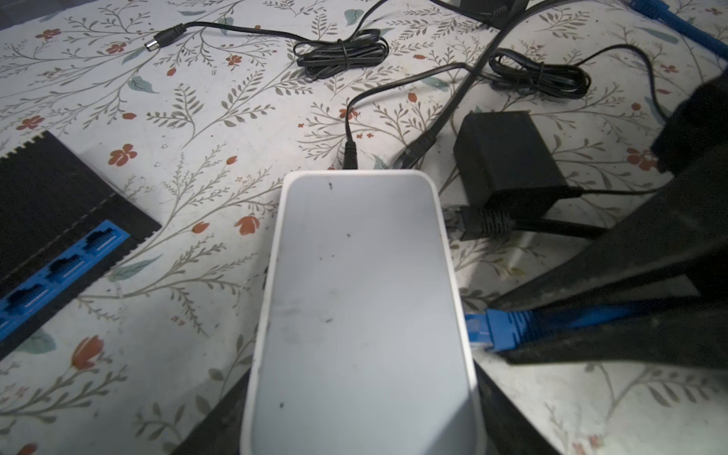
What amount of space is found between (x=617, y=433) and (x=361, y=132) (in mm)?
172

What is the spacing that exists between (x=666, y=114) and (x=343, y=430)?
0.261m

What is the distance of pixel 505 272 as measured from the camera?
0.390ft

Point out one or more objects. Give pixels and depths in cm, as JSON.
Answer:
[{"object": "blue plug", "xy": [500, 327], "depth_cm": 9.4}]

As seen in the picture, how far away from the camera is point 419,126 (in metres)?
0.167

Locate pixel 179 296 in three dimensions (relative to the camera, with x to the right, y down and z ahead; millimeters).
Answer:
(-83, 29, 115)

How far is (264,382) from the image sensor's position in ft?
0.251

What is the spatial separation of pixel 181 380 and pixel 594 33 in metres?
0.366

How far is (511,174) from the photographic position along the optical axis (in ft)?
0.378

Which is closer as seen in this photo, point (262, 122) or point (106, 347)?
point (106, 347)

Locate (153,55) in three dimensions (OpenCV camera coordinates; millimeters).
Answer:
(-175, -134, 212)

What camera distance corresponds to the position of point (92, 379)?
0.327 feet

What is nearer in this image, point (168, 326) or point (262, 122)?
point (168, 326)

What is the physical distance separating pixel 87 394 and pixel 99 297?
0.125ft

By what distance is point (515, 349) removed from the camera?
9.3 cm

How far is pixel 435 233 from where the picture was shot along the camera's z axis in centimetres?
10.3

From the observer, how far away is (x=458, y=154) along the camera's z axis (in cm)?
14.6

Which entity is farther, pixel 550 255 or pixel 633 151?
pixel 633 151
